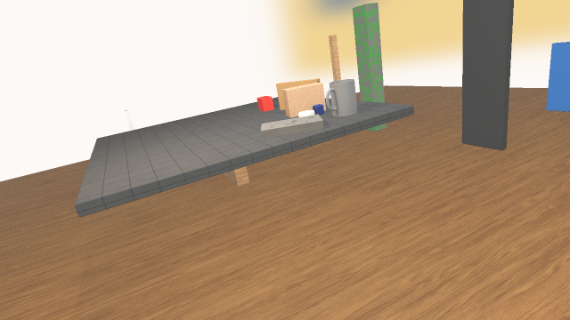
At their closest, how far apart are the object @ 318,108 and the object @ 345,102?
4.0 cm
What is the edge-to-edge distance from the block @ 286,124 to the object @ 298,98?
12.9 cm
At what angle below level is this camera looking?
18 degrees
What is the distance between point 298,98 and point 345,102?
18.0 cm
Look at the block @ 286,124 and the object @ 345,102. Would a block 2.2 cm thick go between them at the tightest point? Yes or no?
yes
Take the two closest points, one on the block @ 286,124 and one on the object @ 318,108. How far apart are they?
9.5 cm
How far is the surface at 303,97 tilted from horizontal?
90 degrees
